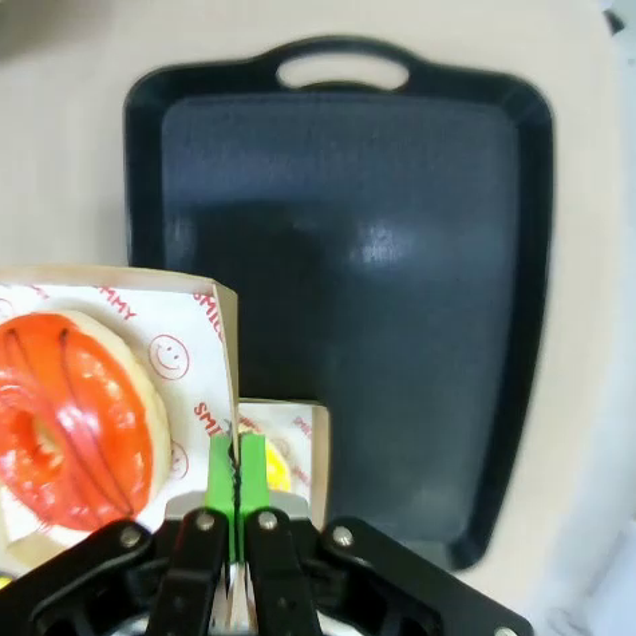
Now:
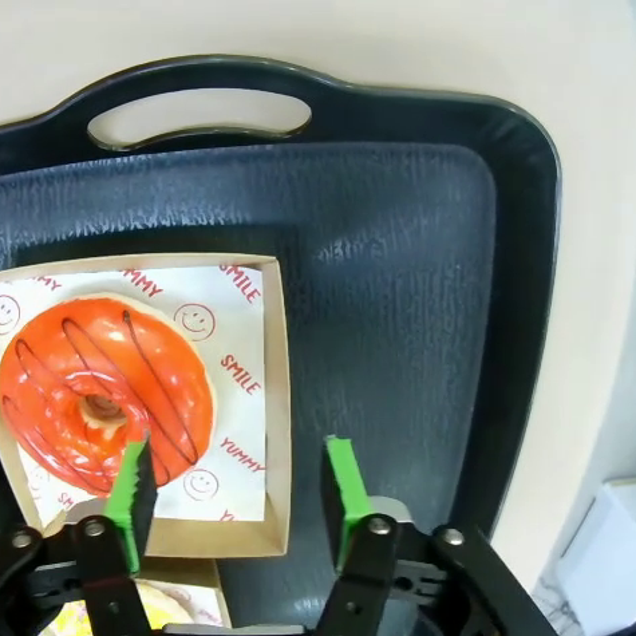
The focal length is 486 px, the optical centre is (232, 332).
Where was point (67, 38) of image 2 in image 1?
[261, 20]
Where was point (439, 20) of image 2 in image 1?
[484, 33]
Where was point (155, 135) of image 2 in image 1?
[315, 84]
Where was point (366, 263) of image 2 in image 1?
[440, 174]
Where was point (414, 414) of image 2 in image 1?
[473, 288]
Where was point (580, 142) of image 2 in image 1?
[576, 111]
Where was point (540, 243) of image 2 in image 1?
[549, 165]
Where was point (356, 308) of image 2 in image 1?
[434, 204]
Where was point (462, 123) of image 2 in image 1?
[497, 91]
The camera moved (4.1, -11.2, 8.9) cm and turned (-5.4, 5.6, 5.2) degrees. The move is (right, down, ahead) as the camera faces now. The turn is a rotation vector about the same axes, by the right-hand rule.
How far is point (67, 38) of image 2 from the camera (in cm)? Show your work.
Match in image 1: (261, 20)
Lens distortion: too large to triangulate
Depth ~ 16.7 cm
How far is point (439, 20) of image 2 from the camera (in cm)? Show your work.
Match in image 1: (484, 33)
Lens distortion: too large to triangulate
Depth ~ 15.6 cm
